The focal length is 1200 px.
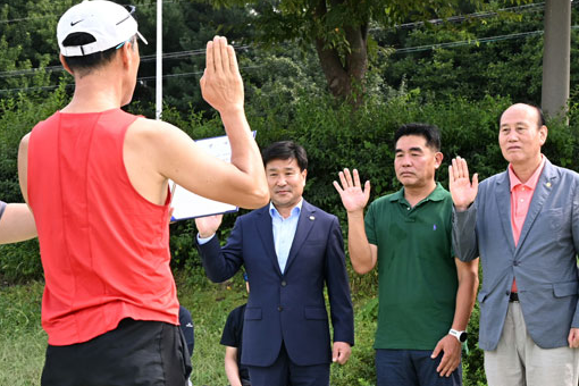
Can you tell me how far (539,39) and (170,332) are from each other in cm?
3377

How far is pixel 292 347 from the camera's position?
18.4ft

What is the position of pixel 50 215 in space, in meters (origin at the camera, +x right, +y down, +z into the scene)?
(-0.64, 0.06, 3.30)

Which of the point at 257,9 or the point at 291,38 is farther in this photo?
the point at 257,9

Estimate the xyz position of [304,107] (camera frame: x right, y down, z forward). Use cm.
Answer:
(20, -106, 1512)

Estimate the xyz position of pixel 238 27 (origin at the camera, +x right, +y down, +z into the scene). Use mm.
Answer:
(-685, -2283, 17104)

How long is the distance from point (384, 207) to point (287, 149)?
55cm

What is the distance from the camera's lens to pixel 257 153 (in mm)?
3252

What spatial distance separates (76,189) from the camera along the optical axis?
10.7 feet

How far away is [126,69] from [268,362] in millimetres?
2537

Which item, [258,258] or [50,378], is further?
[258,258]

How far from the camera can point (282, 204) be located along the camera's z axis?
5.87 metres

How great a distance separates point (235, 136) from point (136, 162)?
0.27 m

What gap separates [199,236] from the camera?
17.2 feet

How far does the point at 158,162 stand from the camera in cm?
324

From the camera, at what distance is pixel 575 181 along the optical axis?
5.29 meters

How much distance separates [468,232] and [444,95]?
10488 millimetres

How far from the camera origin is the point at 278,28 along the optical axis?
634 inches

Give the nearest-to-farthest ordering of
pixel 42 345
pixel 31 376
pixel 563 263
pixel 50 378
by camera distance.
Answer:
pixel 50 378 < pixel 563 263 < pixel 31 376 < pixel 42 345

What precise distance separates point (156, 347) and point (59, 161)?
556 mm

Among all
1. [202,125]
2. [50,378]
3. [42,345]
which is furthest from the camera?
[202,125]

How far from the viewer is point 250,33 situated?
57.5 feet
